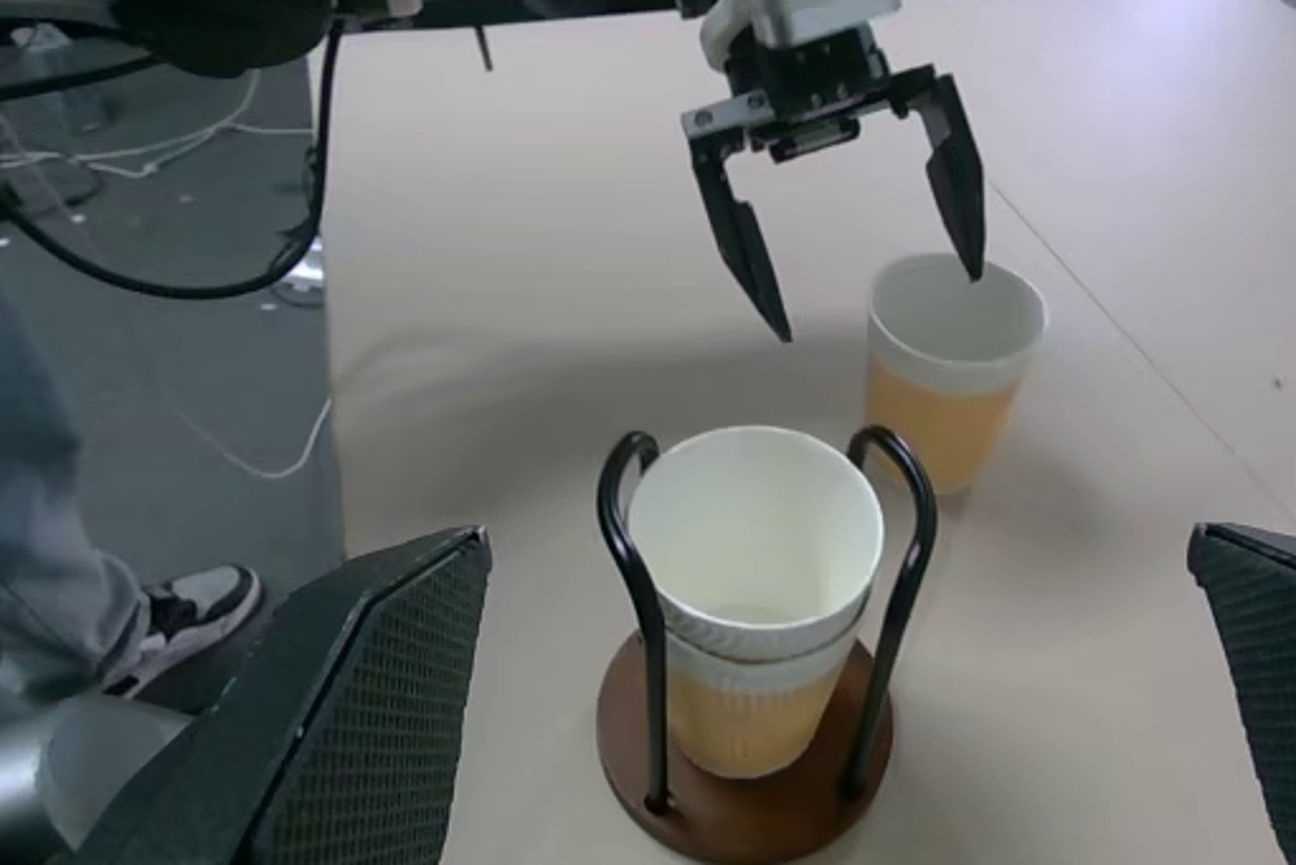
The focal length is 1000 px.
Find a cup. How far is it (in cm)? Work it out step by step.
Position in the image: (937, 364)
Edges: (867, 336), (1012, 397)
Span in pixels = sqrt((1012 - 867)^2 + (397 - 336)^2) = 157 px
True span ≈ 6.1 cm
Distance = focal length * true span / span in pixels = 1000 * 6.1 / 157 = 38.9 cm
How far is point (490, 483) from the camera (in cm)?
42.7
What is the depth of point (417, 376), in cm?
46.9
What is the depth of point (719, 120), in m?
0.358
